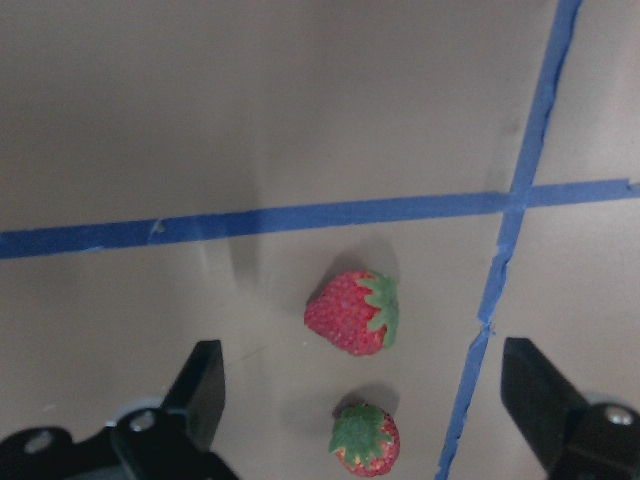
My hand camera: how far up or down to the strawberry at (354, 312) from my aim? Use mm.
12 mm up
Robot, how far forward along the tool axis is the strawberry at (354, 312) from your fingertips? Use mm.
5 mm
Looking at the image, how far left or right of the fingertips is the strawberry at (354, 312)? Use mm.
2 mm to the left
